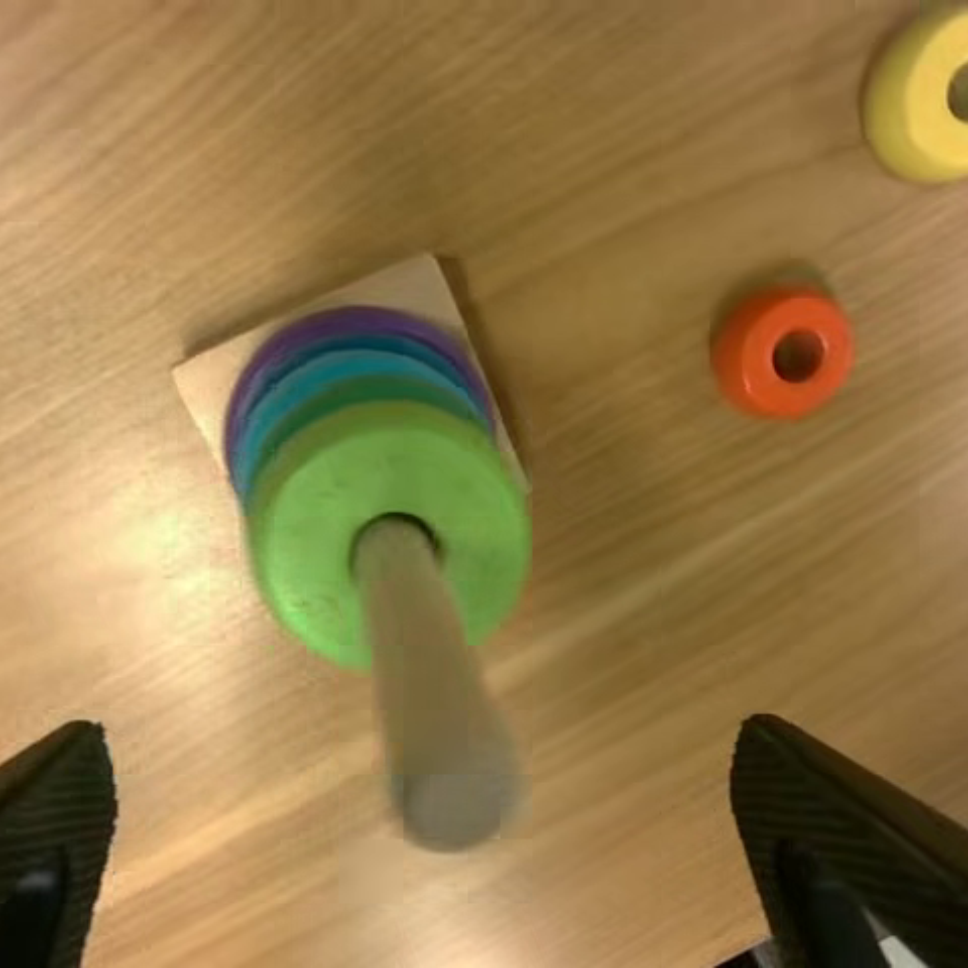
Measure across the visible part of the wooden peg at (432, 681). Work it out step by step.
Real span ≈ 1.4 cm
Opposite edges: (376, 691), (482, 673)
Span in the image = √((482 − 376)² + (691 − 673)²) = 108 px
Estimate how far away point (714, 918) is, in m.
0.338
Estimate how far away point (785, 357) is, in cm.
25.8
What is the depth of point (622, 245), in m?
0.252
